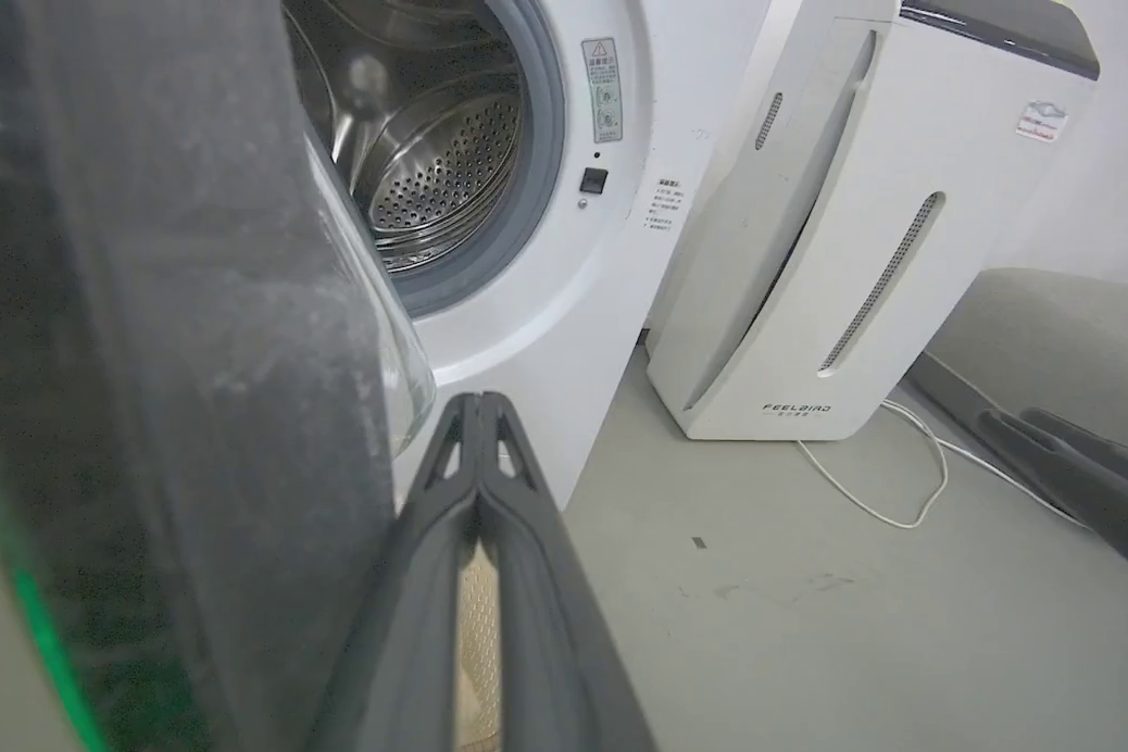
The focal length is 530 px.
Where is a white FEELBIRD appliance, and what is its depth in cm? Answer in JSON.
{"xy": [926, 96], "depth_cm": 61.2}
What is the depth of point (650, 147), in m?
0.450
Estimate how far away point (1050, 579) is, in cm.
84.6
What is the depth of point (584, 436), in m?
0.662
